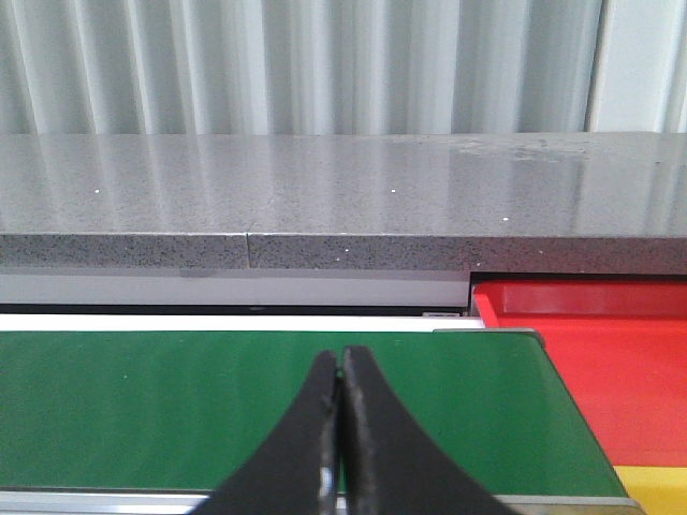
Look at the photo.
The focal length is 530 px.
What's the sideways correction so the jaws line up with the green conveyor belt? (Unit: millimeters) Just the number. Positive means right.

-143

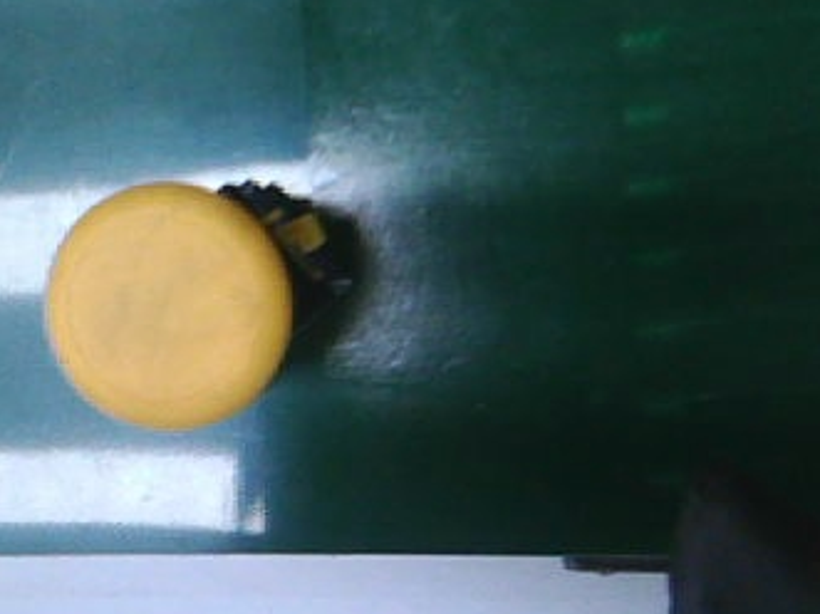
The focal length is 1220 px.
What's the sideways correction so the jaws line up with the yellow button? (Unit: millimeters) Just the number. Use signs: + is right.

-18

